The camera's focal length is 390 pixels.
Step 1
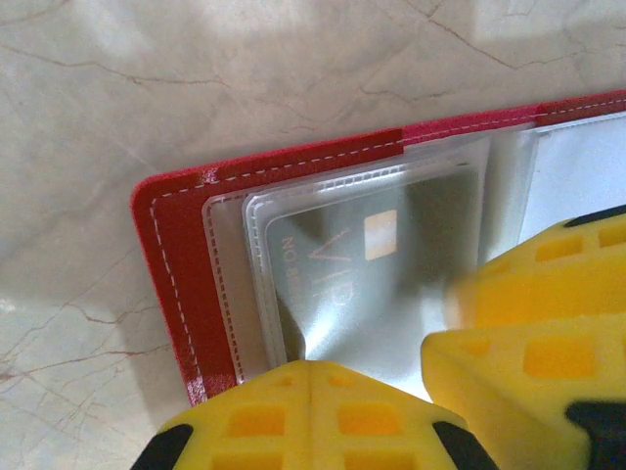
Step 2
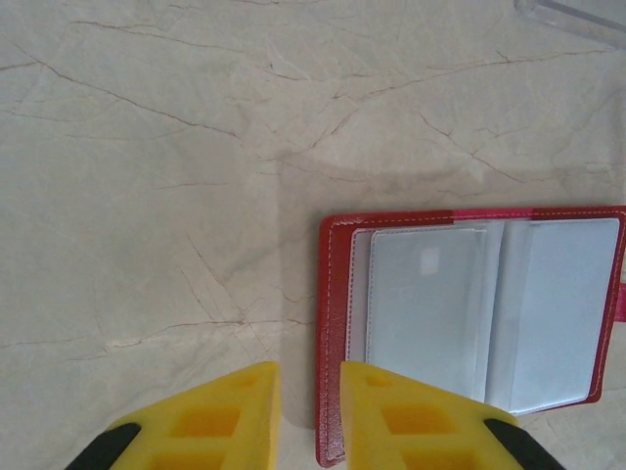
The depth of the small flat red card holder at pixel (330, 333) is 15 cm.
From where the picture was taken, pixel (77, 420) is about 13 cm away.
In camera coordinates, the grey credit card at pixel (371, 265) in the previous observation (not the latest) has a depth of 9 cm.
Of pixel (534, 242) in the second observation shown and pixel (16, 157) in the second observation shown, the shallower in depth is pixel (16, 157) in the second observation shown.
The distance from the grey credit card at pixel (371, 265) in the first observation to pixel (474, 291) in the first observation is 3 cm.
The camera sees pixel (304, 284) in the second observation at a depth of 15 cm.
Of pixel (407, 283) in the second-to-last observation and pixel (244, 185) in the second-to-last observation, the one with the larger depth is pixel (407, 283) in the second-to-last observation.
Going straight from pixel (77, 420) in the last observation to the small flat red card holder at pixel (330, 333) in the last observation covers 9 cm.
